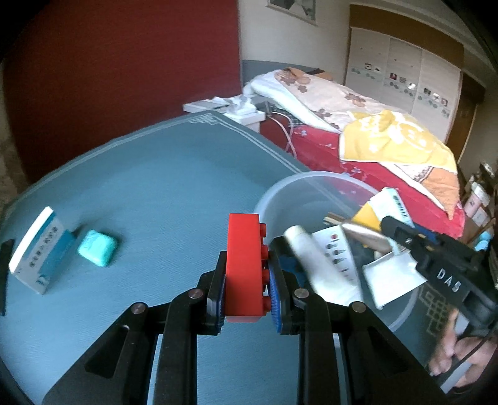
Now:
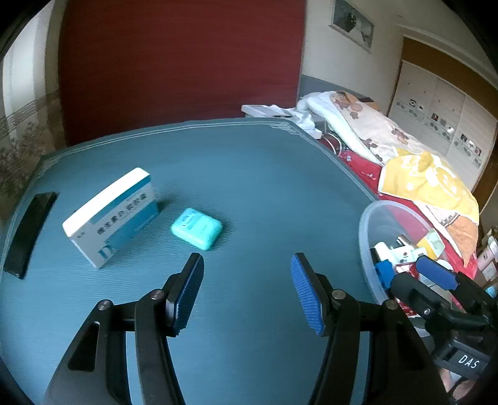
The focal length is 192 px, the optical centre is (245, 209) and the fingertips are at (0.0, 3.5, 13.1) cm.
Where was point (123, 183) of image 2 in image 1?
[38, 221]
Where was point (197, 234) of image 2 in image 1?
[94, 253]
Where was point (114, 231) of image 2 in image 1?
[42, 262]
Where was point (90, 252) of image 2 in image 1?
[30, 283]
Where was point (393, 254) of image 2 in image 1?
[313, 239]
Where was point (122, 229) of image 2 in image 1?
[48, 260]
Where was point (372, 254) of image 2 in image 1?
[276, 244]
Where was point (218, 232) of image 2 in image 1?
[111, 248]
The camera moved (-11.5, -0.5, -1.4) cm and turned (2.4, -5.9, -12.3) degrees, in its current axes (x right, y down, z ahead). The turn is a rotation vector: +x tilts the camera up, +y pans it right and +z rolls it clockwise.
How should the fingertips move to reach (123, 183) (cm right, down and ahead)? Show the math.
Same point in image 1: (38, 221)
Lens distortion: too large to triangulate
Estimated depth ≈ 16.7 cm
Right of the camera ≈ -12.6 cm
Down from the camera ≈ -2.7 cm
From the fingertips = (right, down, depth) − fingertips = (-12.6, -2.7, 16.7) − (0.0, 3.5, 13.1) = (-12.6, -6.2, 3.6) cm
Between the fingers? no
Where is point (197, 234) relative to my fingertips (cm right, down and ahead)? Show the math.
Same point in image 1: (94, 253)
Lens distortion: too large to triangulate
Estimated depth ≈ 19.6 cm
Right of the camera ≈ -5.1 cm
Down from the camera ≈ 2.6 cm
From the fingertips = (right, down, depth) − fingertips = (-5.1, 2.6, 19.6) − (0.0, 3.5, 13.1) = (-5.1, -0.9, 6.5) cm
Between the fingers? no
